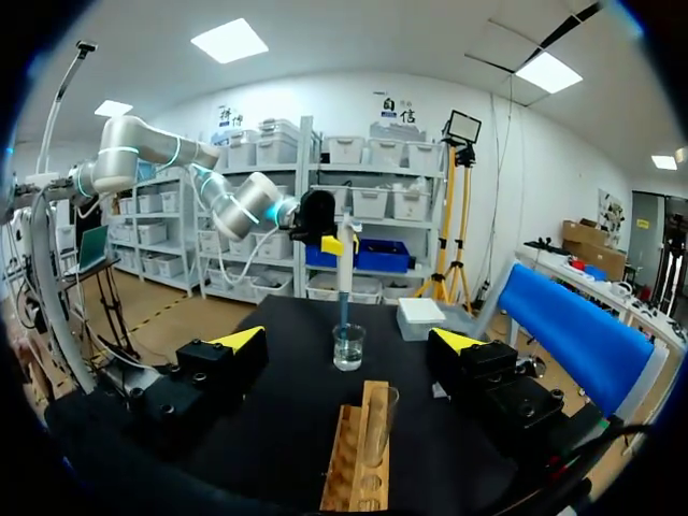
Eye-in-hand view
the spot at pixel column 357, row 118-the spot at pixel column 387, row 198 closer to camera = spot at pixel column 387, row 198
the spot at pixel column 425, row 418 z-depth (feet) = 1
the spot at pixel column 232, row 267 depth (feet) = 7
camera-to-spot at pixel column 446, row 101 distance (feet) = 6
nearer item, the spot at pixel column 504, row 178 vs the spot at pixel column 361, row 199 = spot at pixel column 361, row 199
